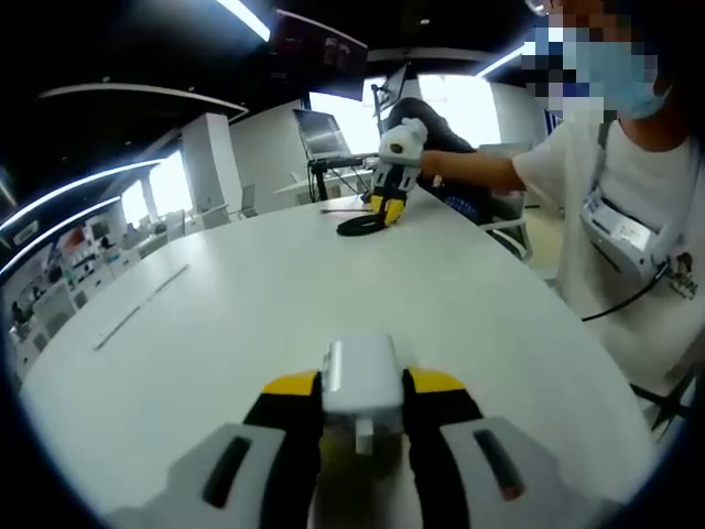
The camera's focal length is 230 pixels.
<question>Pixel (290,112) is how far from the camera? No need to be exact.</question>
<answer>4.1 m.</answer>
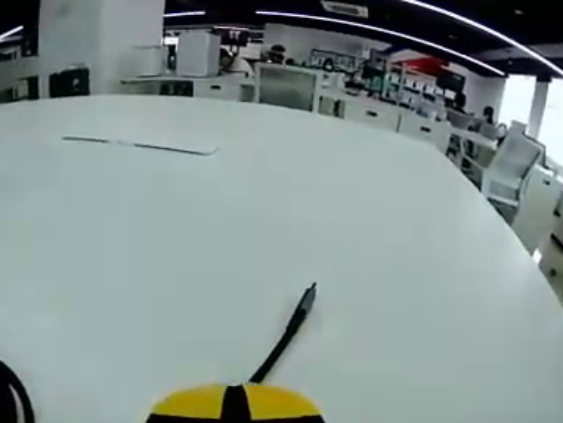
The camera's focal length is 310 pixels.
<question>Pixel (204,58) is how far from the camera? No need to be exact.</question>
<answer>2.3 m.</answer>
